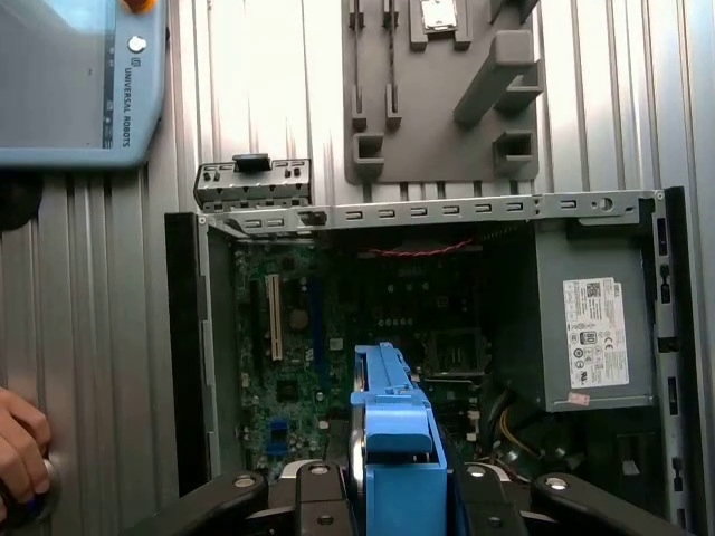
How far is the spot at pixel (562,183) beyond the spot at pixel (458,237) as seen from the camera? The depth of the spot at pixel (562,183) exceeds that of the spot at pixel (458,237) by 155 mm.
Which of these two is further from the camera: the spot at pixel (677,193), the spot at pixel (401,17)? Between the spot at pixel (677,193) and the spot at pixel (401,17), the one lying at greater depth is the spot at pixel (401,17).
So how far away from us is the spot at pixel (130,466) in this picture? The spot at pixel (130,466) is at a depth of 462 mm.
